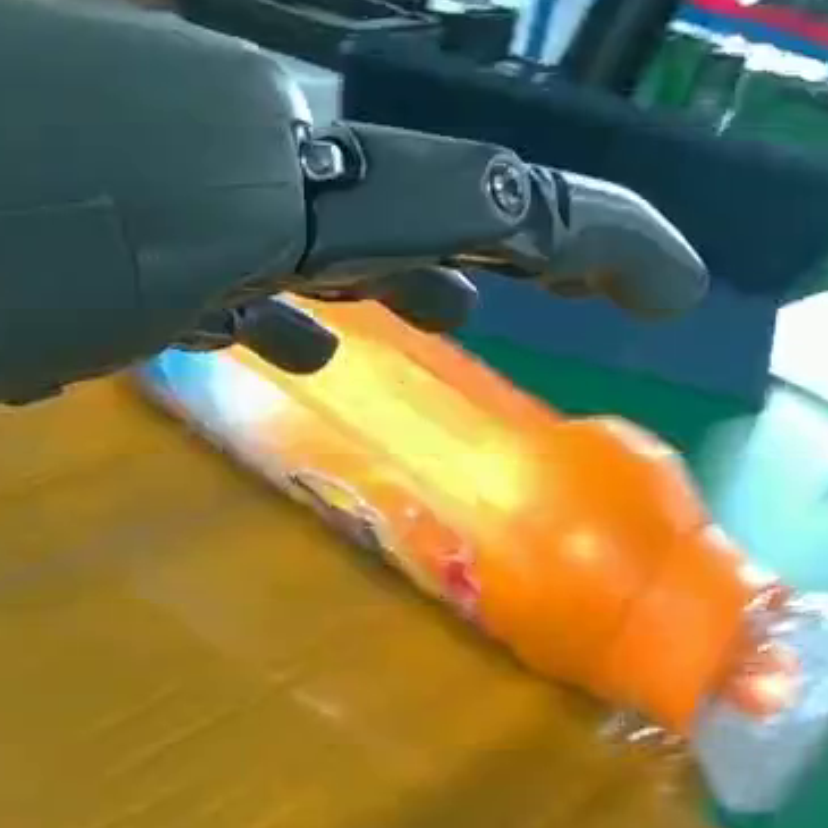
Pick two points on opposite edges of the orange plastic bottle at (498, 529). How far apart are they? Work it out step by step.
Physical span: about 6.3 cm
Edges: (447, 602), (578, 418)
Apparent span = sqrt((578 - 447)^2 + (602 - 418)^2) = 226 px
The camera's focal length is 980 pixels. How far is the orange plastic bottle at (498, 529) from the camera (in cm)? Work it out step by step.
Depth = focal length * physical span / apparent span = 980 * 6.3 / 226 = 27.3 cm
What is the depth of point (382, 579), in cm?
31.0
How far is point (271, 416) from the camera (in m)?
0.296
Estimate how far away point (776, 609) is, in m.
0.245
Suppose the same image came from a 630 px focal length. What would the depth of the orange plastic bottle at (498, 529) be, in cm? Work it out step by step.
Depth = focal length * physical span / apparent span = 630 * 6.3 / 226 = 17.6 cm
